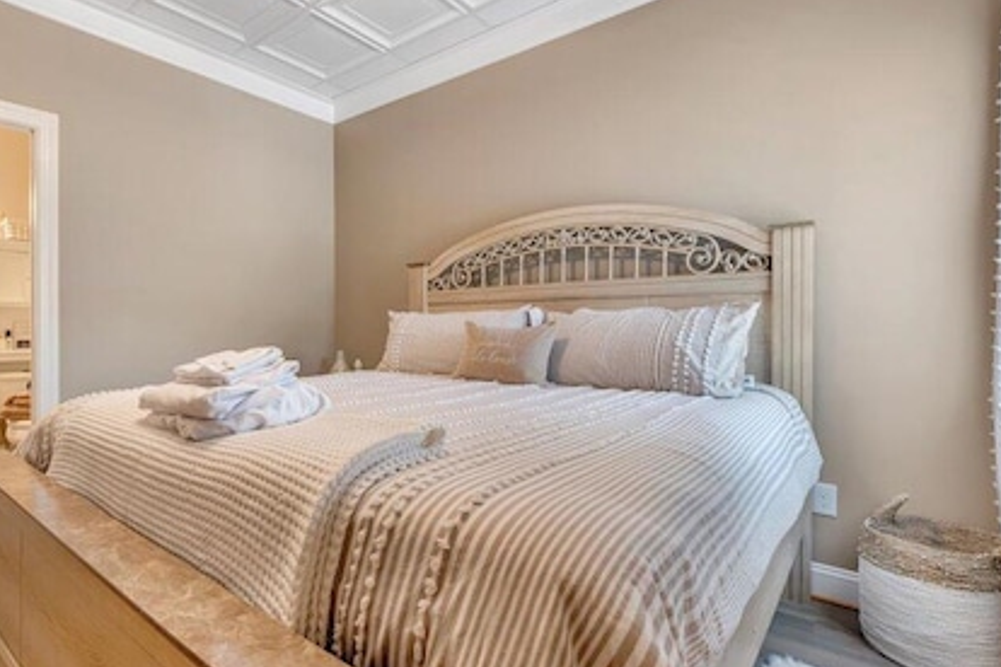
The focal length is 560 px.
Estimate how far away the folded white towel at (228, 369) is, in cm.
147.7
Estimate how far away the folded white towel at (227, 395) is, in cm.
135.1
